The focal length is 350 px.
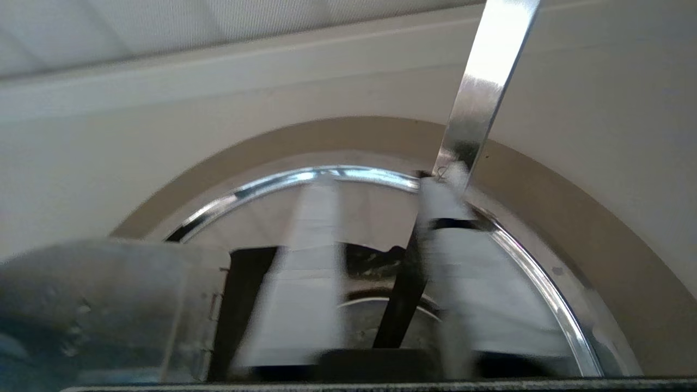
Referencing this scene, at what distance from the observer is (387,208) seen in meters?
0.176

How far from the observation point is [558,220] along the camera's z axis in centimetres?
15.5

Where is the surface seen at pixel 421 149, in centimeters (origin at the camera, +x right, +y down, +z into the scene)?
(3.7, -2.5, 18.5)

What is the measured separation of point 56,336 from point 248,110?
15.4cm

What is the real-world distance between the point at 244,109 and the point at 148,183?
76 mm

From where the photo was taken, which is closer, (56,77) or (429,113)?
(429,113)

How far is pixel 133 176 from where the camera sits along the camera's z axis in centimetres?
22.5

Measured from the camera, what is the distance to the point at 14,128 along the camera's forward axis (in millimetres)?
276

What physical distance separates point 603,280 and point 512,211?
44mm

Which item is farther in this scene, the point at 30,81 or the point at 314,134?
the point at 30,81

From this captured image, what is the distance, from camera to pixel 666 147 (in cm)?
16.4

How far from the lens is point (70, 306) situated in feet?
0.487

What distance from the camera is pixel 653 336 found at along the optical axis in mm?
129

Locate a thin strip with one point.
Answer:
(484, 92)

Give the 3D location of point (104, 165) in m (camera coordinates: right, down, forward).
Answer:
(-0.166, -0.021, 0.235)

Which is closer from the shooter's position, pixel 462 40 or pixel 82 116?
pixel 462 40

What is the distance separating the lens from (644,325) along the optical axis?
0.429 feet

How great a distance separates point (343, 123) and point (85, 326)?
0.157 meters
